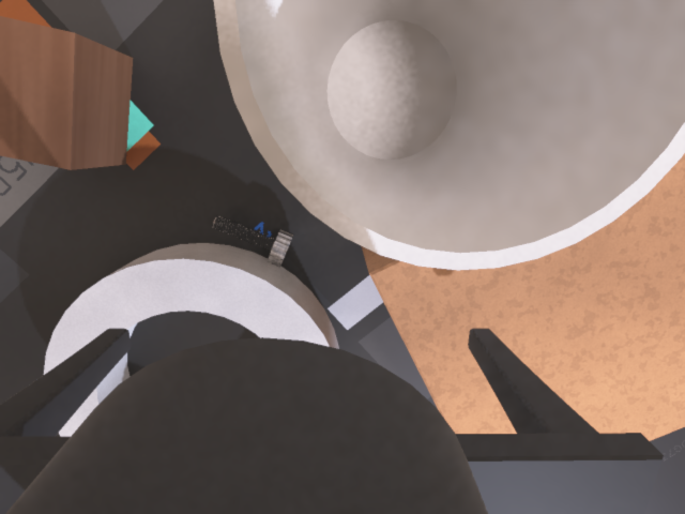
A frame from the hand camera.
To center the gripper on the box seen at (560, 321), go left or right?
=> Right
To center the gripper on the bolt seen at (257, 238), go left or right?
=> Left
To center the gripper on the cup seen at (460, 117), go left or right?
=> Right
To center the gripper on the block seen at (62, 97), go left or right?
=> Left
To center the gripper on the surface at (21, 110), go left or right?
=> Left
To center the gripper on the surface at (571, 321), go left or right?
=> Right
